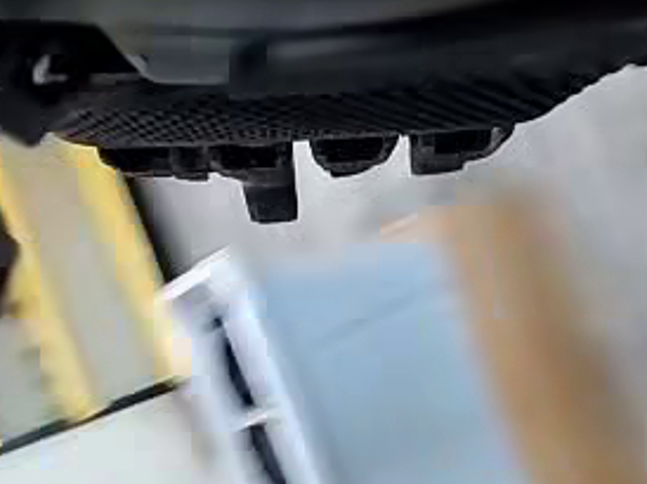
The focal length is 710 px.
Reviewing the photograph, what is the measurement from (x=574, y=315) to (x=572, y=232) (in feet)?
0.359

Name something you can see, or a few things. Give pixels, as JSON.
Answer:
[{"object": "box", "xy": [395, 390]}]

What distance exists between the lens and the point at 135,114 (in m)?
0.080

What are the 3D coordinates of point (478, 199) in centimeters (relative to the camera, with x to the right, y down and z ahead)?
(19.5, -5.0, 93.5)

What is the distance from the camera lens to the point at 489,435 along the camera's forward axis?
88.7 centimetres

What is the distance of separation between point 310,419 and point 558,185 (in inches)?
17.26

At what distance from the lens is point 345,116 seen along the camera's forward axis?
85mm

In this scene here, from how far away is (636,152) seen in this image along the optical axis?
32.63 inches

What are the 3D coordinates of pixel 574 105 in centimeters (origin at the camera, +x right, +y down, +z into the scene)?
(29.2, -15.6, 88.5)

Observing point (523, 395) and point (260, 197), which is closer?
point (260, 197)

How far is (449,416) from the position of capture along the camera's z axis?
0.867 metres

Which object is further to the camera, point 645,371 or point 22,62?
point 645,371

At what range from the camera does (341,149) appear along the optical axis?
121 millimetres

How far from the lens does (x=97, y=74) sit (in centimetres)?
7.2

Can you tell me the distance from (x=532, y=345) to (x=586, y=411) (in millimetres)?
114

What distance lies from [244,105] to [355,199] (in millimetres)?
1381

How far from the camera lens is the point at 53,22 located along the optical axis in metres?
0.062

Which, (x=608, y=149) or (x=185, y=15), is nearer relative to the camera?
(x=185, y=15)
